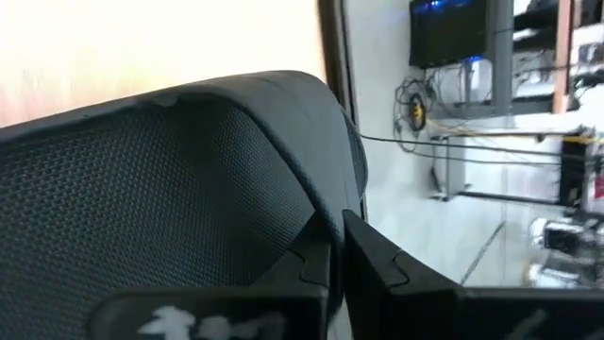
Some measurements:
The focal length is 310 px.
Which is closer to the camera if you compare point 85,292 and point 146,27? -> Point 85,292 is nearer the lens.
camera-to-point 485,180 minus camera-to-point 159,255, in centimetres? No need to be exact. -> About 311 centimeters.
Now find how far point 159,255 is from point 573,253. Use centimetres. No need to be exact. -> ~687 centimeters
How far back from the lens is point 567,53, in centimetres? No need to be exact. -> It's about 176 centimeters away.
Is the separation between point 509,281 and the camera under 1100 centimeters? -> yes
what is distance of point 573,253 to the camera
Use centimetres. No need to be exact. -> I'd say 506 centimeters.
